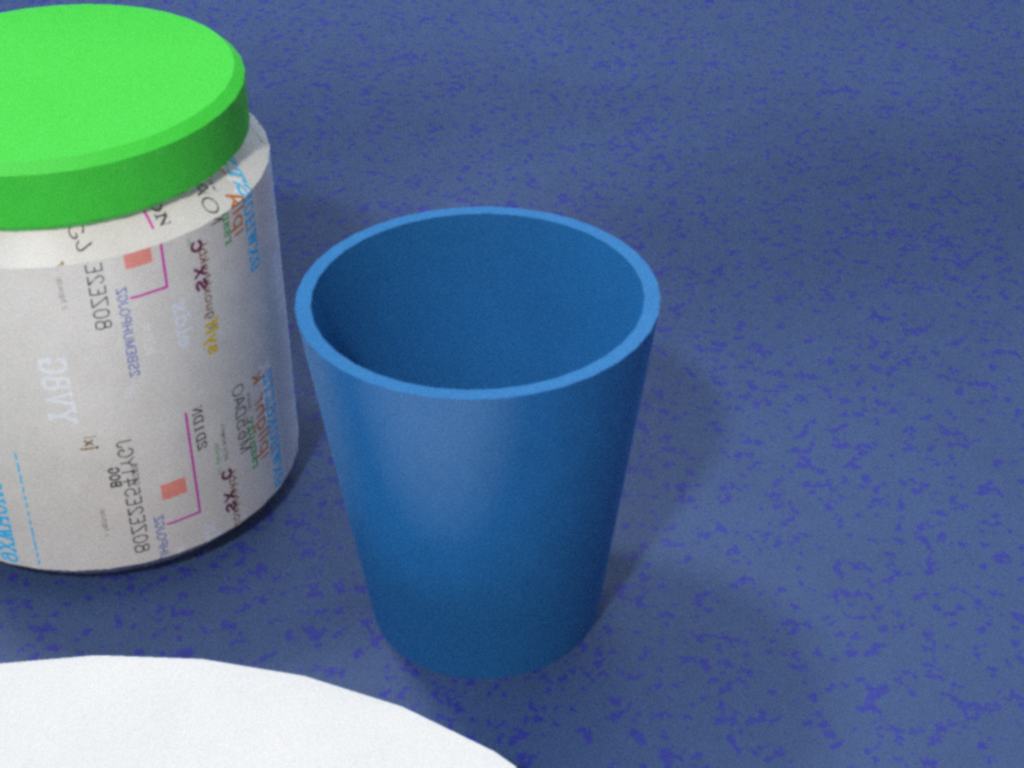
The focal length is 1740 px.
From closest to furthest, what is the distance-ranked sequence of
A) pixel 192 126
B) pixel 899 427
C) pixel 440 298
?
pixel 192 126, pixel 440 298, pixel 899 427

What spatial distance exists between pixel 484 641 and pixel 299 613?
47mm

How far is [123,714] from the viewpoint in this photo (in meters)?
0.327

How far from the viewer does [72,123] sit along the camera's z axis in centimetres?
33.9

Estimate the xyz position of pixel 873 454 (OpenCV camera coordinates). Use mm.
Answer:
(87, 17, 417)

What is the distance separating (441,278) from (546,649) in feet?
0.262

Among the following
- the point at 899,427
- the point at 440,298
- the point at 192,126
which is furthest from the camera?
the point at 899,427

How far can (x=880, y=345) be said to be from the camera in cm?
45.6

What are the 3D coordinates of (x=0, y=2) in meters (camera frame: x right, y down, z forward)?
(-0.193, -0.144, 0.656)

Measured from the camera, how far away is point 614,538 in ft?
1.286

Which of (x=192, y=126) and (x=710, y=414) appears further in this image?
(x=710, y=414)

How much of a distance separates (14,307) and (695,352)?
18.6cm

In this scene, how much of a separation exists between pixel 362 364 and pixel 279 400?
0.041m

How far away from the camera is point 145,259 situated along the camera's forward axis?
0.340m

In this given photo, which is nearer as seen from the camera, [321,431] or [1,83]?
[1,83]

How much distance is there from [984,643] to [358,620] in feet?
0.432

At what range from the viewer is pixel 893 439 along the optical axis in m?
0.422

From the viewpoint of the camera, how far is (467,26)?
63.2 centimetres

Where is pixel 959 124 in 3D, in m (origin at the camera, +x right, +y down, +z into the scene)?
(0.145, -0.084, 0.561)

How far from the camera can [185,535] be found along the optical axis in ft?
1.244

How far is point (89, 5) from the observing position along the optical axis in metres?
0.388
